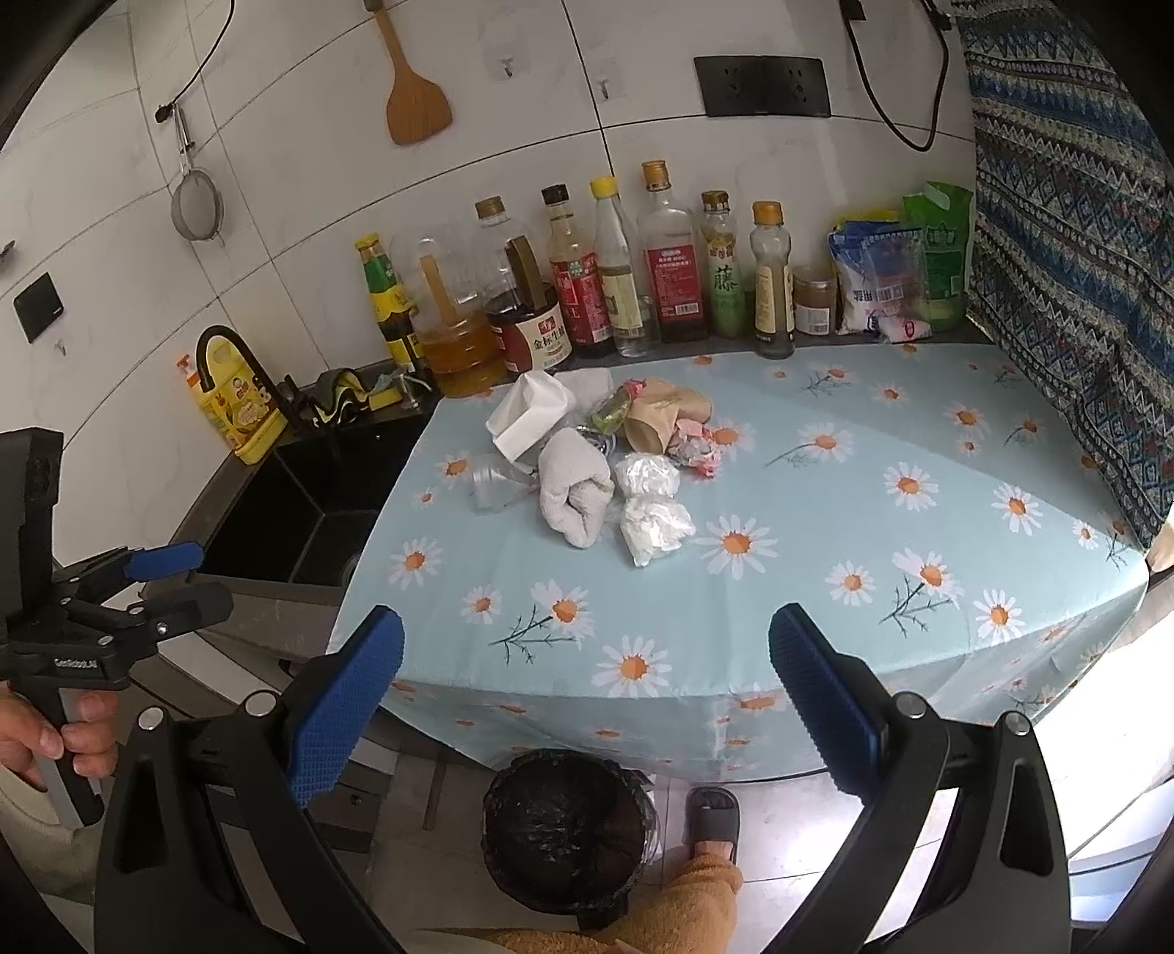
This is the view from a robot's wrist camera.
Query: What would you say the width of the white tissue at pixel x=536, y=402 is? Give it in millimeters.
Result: Around 82 mm
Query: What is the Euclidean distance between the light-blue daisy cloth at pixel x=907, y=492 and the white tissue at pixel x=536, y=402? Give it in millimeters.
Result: Around 360 mm
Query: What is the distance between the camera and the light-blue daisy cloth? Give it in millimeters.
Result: Around 339 mm
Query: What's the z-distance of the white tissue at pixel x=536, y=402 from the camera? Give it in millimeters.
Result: Around 407 mm
